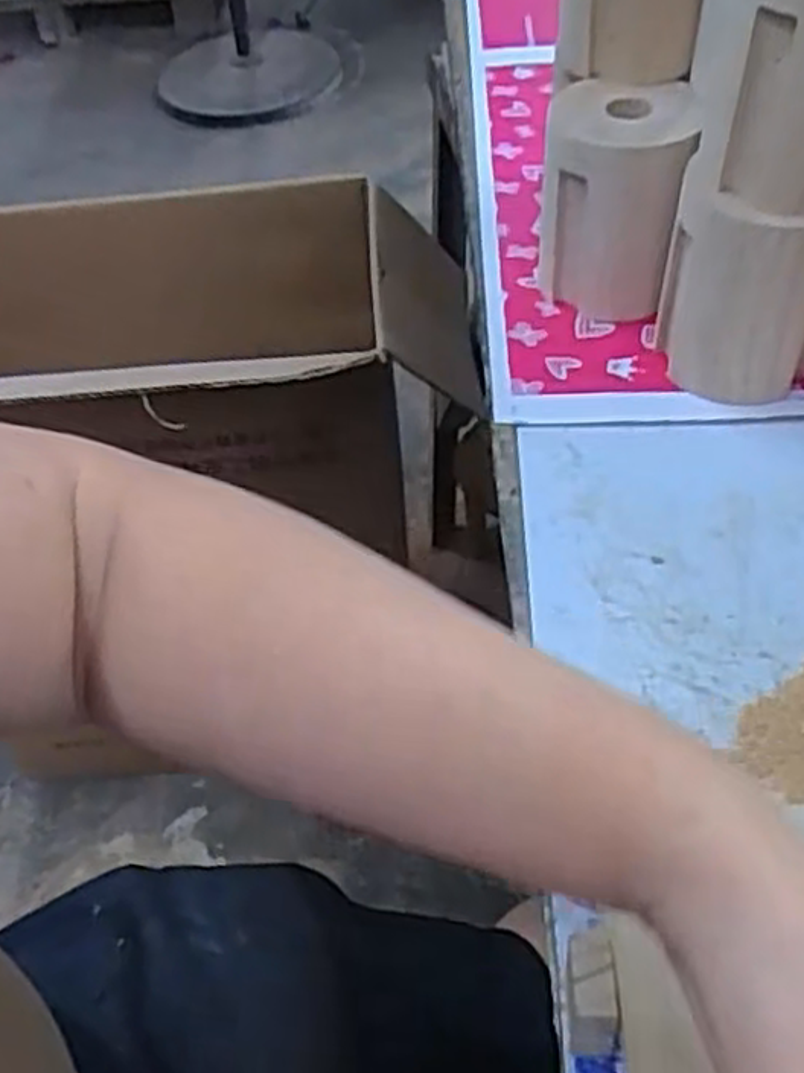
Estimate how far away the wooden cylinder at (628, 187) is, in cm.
55.3
